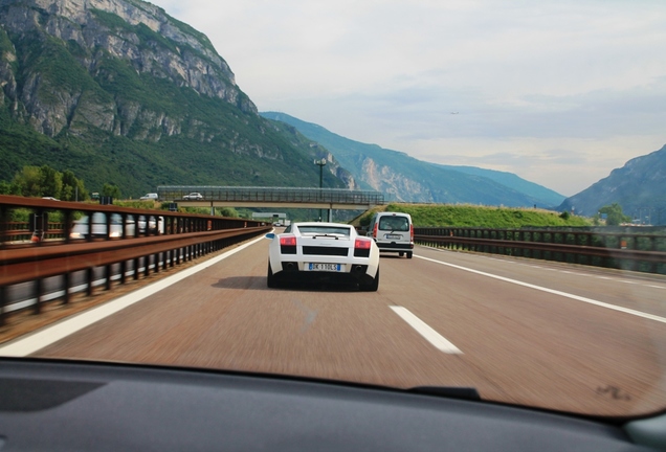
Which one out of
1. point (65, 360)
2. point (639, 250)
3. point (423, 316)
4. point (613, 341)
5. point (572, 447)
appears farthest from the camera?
point (639, 250)

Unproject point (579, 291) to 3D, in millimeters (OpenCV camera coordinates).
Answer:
(4497, 1193, 13133)

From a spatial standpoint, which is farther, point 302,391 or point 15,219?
point 15,219

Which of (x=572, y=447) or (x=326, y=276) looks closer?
(x=572, y=447)

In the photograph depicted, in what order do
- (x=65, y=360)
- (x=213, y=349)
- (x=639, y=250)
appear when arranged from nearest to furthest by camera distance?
(x=65, y=360) → (x=213, y=349) → (x=639, y=250)

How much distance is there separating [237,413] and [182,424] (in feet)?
0.73

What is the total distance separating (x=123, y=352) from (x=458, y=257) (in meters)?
22.0

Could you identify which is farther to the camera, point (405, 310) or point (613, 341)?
point (405, 310)

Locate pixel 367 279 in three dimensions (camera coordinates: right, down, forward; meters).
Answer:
(0.55, 0.87, 11.60)

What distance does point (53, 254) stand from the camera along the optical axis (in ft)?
25.3

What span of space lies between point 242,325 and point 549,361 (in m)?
3.07

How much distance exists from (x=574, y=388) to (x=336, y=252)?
6961 mm

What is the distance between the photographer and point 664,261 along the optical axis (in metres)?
18.3

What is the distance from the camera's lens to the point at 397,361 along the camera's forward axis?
5.57 metres

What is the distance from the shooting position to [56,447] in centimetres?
246

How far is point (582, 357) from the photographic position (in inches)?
246

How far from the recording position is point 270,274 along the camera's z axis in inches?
462

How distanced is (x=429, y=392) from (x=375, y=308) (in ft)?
20.6

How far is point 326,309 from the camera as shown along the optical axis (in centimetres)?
918

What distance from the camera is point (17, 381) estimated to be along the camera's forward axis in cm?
308

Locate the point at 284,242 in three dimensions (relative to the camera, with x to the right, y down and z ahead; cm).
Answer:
(-78, 26, 1152)

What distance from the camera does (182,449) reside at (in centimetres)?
245

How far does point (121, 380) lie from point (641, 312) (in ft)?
28.3
